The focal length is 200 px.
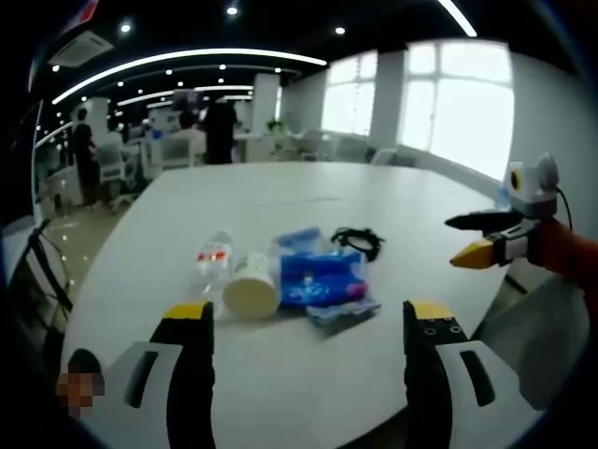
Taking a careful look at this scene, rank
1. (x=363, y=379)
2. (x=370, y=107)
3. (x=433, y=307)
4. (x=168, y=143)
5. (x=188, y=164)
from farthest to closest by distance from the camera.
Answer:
(x=370, y=107) > (x=188, y=164) > (x=168, y=143) > (x=363, y=379) > (x=433, y=307)

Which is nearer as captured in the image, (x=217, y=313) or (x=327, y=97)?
(x=217, y=313)

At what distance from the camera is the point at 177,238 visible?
14.83 inches

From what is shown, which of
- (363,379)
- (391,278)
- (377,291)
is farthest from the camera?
(391,278)

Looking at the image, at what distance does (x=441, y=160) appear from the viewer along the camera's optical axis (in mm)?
2083

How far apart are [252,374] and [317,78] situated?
565.8cm

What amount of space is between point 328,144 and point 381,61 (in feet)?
6.299

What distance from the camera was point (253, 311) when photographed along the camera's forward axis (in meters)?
0.232

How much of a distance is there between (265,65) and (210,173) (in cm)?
505.6

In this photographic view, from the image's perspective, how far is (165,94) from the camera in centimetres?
376.4

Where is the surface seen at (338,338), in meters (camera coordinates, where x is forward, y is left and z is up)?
(0.223, -0.041, -0.155)

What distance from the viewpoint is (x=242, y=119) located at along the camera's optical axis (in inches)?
210.02

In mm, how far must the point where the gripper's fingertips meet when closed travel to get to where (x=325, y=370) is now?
138

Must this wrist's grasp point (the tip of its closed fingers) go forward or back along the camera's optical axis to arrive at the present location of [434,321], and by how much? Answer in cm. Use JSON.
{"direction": "back", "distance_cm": 4.9}

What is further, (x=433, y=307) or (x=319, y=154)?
(x=319, y=154)

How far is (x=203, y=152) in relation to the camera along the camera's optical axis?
233.6cm

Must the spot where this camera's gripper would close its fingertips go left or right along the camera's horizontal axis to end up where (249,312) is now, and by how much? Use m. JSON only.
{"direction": "left", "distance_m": 0.073}

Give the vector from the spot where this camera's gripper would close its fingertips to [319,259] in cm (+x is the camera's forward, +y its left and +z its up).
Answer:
(16.5, -2.0, -0.9)

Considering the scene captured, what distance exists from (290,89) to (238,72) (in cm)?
184.5

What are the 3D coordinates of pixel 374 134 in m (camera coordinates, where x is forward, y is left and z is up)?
(3.092, -1.163, 1.471)

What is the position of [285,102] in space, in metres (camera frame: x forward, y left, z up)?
(5.939, 0.743, 3.984)

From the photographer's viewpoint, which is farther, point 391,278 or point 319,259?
point 391,278

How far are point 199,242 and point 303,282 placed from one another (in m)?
0.246

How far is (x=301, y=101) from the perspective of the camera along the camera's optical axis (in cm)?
514.4

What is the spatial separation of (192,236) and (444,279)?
0.557 m

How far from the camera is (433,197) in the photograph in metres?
0.864

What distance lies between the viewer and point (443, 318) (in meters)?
0.076
